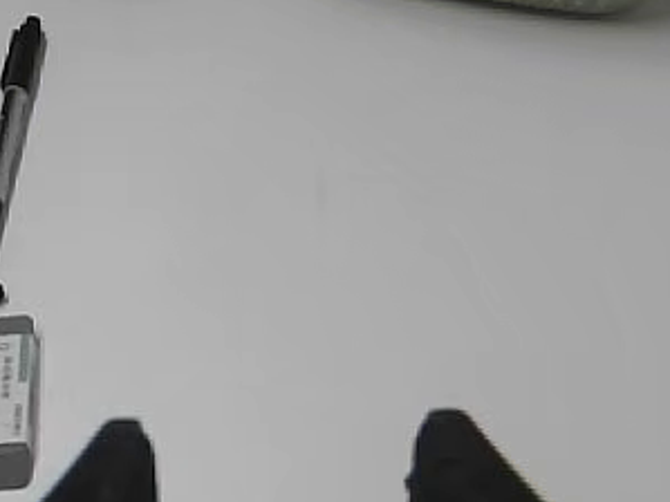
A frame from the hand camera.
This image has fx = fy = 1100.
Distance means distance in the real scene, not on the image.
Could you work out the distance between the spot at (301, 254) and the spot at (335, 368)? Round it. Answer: approx. 5 cm
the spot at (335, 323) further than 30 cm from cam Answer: yes
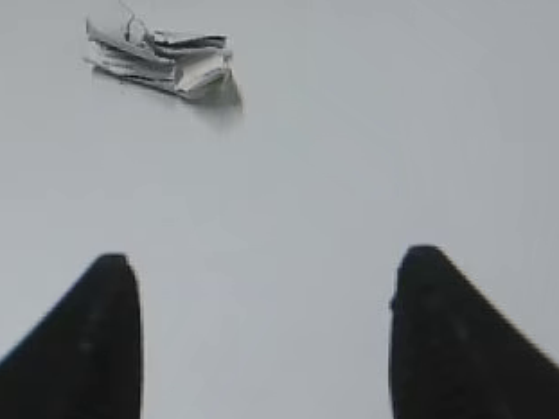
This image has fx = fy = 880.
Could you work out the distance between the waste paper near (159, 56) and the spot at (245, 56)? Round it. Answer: approx. 5 cm
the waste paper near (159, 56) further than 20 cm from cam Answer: yes
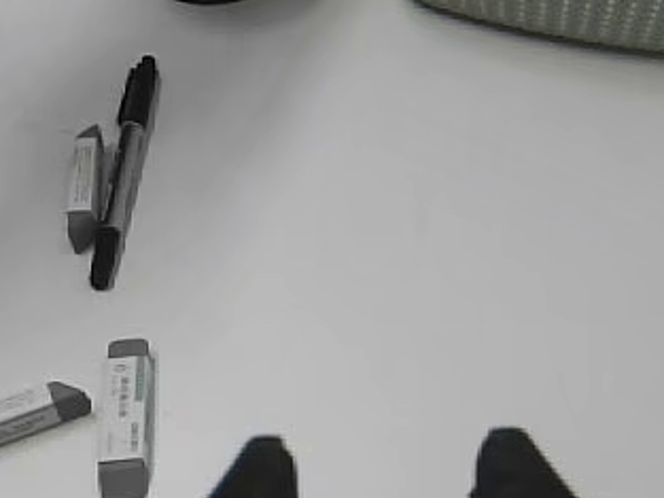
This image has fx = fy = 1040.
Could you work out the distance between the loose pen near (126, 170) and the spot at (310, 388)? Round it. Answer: approx. 13 cm
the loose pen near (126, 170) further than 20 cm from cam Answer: yes
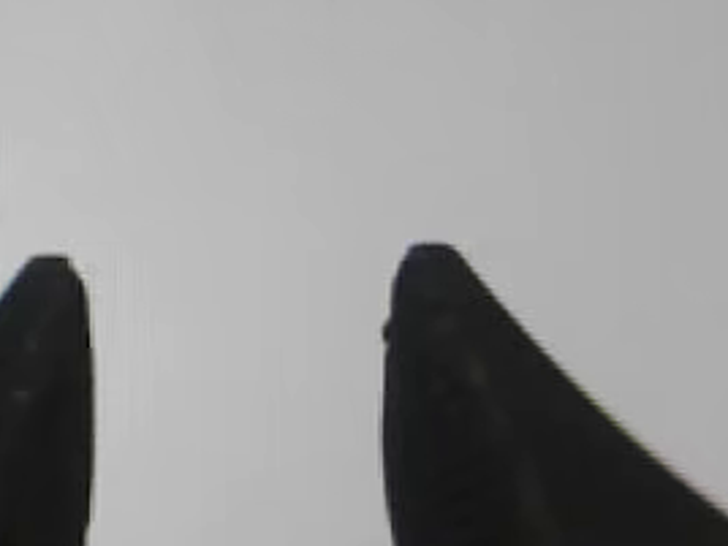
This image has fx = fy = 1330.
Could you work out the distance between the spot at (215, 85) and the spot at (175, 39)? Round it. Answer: approx. 2 cm
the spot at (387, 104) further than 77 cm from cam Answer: no
